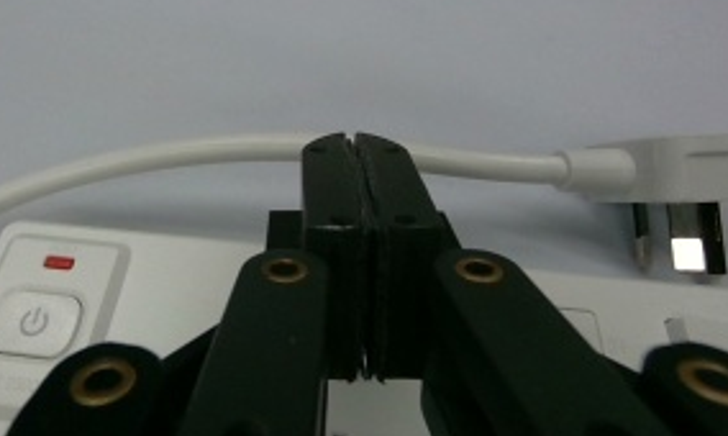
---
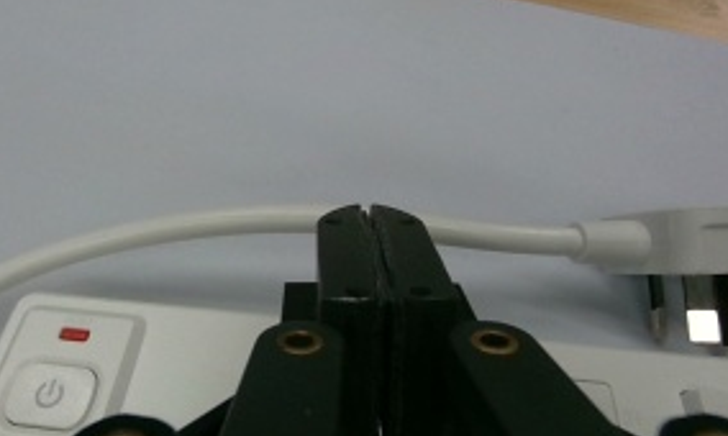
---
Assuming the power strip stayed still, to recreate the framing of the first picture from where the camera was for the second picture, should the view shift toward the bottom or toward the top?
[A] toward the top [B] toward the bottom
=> B
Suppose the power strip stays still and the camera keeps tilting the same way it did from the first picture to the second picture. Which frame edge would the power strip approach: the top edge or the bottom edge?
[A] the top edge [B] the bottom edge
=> B
